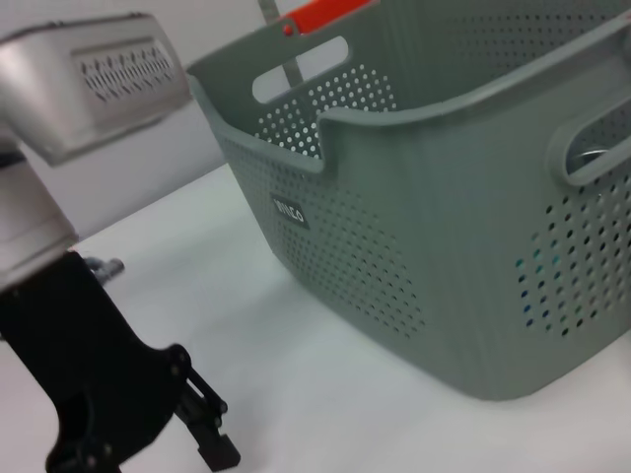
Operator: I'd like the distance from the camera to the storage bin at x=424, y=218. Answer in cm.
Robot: Approximately 28.2 cm.
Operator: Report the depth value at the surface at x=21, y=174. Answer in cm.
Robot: Depth: 28.0 cm.
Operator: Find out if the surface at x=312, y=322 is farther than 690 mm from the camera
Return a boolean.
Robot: False
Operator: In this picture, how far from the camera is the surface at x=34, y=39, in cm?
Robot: 23.7 cm from the camera.
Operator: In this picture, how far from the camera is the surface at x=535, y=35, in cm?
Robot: Around 48.0 cm.
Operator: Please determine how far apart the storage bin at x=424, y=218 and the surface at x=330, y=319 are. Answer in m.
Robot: It's about 0.213 m.
